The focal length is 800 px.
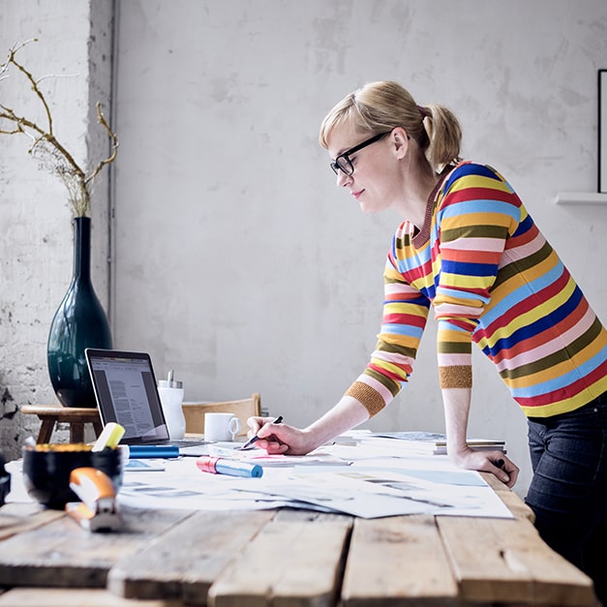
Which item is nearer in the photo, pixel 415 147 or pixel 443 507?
pixel 443 507

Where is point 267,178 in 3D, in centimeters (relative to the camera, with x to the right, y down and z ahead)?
(-17, -58, 370)

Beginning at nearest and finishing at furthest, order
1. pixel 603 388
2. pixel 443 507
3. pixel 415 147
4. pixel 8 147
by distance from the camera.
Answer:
pixel 443 507 → pixel 603 388 → pixel 415 147 → pixel 8 147

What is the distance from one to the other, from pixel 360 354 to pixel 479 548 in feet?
9.37

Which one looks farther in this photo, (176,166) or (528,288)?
(176,166)

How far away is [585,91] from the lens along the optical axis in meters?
3.67

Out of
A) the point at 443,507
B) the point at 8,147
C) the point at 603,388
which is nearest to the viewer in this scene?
the point at 443,507

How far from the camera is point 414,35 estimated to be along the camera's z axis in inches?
146

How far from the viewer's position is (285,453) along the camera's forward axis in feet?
5.32

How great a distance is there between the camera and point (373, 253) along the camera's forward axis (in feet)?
12.0

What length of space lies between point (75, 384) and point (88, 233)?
0.50 meters

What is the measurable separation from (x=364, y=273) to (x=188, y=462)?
2.29 meters

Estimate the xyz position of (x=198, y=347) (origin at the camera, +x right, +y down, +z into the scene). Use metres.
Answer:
(-0.48, 0.20, 3.66)

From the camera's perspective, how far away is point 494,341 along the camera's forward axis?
153cm

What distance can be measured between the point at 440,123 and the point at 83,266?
1416 mm

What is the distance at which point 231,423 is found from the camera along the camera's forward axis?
1953 mm

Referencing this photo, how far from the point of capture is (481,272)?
1.46 meters

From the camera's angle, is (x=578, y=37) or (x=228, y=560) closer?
(x=228, y=560)

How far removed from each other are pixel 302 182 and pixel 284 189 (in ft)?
0.30

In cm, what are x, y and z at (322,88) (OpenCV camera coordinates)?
(9, -100, 371)

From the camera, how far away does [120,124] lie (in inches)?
146

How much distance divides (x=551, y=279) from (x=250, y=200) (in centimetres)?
233

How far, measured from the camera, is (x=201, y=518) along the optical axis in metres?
0.90
